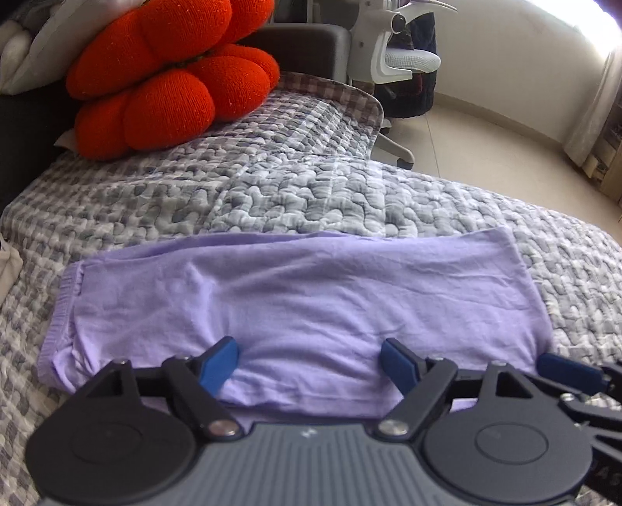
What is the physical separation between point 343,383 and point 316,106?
0.474 metres

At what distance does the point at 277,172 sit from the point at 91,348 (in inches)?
8.62

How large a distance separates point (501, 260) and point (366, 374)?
145mm

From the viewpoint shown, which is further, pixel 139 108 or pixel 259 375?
pixel 139 108

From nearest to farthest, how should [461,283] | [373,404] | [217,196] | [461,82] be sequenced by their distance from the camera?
[373,404], [461,283], [217,196], [461,82]

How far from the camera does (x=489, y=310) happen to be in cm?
17.1

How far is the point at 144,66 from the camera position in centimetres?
26.6

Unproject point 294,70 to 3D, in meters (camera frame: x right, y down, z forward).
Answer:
(-0.027, -0.412, 0.483)

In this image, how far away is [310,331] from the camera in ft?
0.531

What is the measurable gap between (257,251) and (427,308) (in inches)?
4.57

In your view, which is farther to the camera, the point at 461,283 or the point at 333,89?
the point at 333,89

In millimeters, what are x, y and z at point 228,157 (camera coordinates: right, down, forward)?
(-94, -139, 317)

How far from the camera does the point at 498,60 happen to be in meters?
1.208

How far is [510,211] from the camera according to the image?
0.258 meters

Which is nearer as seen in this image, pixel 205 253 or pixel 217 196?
pixel 205 253

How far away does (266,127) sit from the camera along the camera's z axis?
374mm

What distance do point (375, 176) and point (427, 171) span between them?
92.1 centimetres

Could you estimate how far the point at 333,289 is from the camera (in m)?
0.178

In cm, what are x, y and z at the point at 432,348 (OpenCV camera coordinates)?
(7.3, 4.3, 15.7)

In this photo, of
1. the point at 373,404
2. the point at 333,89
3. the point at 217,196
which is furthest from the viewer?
the point at 333,89

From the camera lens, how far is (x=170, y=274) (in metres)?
0.183

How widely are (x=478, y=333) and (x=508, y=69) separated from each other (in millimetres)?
2149

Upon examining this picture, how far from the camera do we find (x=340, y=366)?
148 mm
